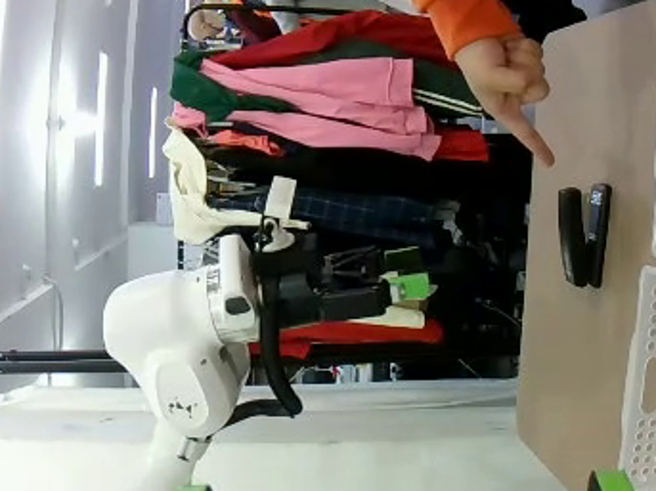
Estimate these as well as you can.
Query: Please report the distance between the lens and the stapler at 586,237.
Result: Close to 77.9 centimeters.
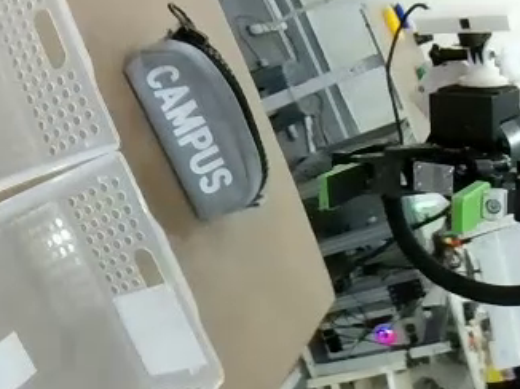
Query: Please report the distance between the lens and the pouch at 198,129.
Result: Close to 61.6 centimeters.
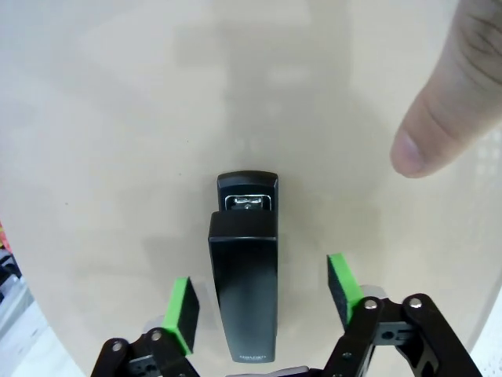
Query: Please report the distance between the lens and the small black stapler at 245,275.
Result: Close to 12.4 centimeters.
